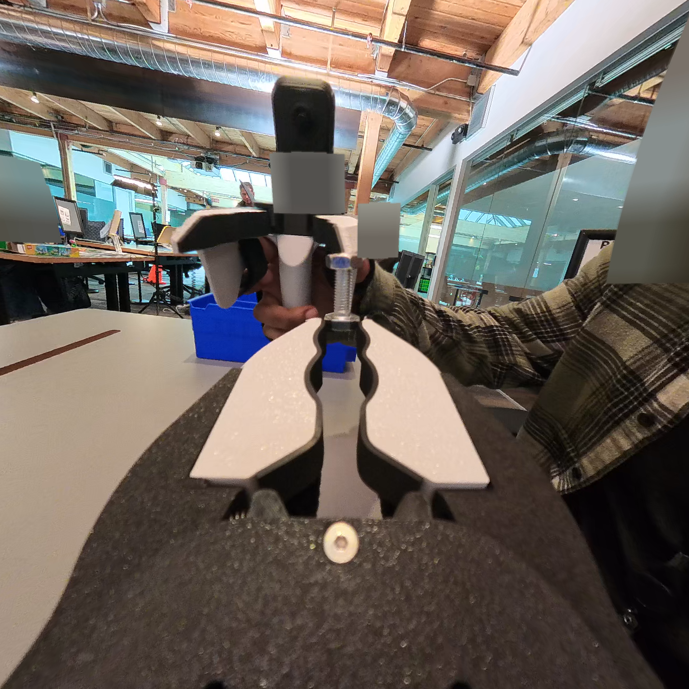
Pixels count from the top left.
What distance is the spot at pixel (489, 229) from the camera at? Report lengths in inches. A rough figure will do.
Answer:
156 inches
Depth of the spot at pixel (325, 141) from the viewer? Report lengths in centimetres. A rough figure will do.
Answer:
22 centimetres
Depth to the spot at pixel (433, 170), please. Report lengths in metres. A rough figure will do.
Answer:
4.60 metres
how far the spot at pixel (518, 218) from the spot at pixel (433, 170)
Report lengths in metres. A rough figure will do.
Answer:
1.78 metres
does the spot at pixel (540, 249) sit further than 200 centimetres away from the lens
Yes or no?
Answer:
Yes
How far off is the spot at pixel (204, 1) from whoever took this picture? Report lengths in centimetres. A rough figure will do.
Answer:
254 centimetres
